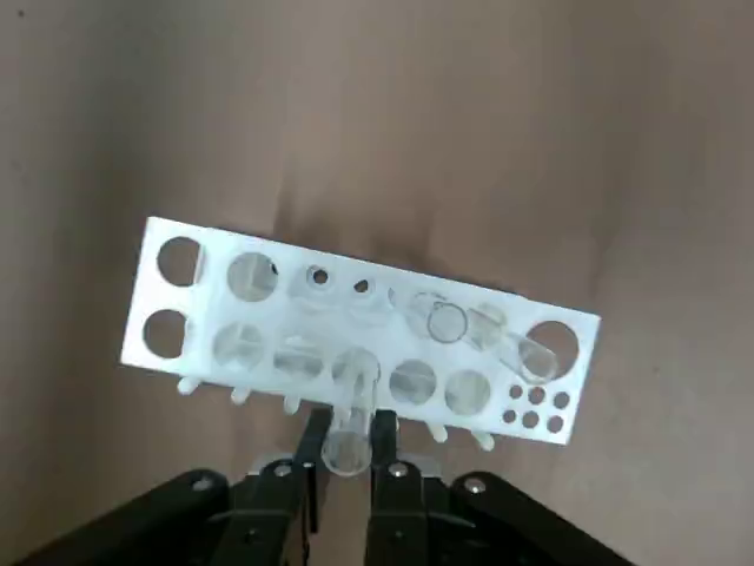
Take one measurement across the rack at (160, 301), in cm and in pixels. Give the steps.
Physical size ≈ 21.7 cm
Edges: (133, 297), (581, 389)
Size in the image = sqrt((581 - 133)^2 + (389 - 297)^2) = 457 px
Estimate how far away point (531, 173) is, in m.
0.311
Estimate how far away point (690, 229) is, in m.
0.324
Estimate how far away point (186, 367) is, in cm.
20.0
